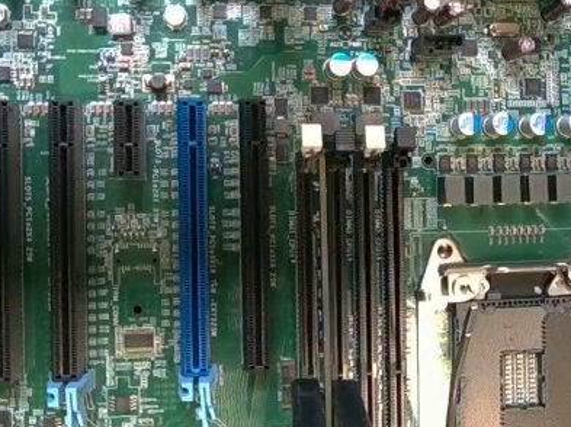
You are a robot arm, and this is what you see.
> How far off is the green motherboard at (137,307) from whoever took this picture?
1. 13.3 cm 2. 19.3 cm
2. 19.3 cm
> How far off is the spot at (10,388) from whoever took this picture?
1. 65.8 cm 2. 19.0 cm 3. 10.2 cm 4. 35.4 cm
2. 19.0 cm
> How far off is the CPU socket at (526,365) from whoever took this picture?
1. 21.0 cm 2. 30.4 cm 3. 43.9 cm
1. 21.0 cm
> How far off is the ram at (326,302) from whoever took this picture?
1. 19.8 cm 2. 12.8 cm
1. 19.8 cm
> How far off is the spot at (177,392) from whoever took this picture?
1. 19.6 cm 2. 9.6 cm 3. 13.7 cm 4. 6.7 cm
1. 19.6 cm
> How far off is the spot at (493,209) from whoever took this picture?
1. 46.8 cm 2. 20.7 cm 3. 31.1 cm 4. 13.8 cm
2. 20.7 cm
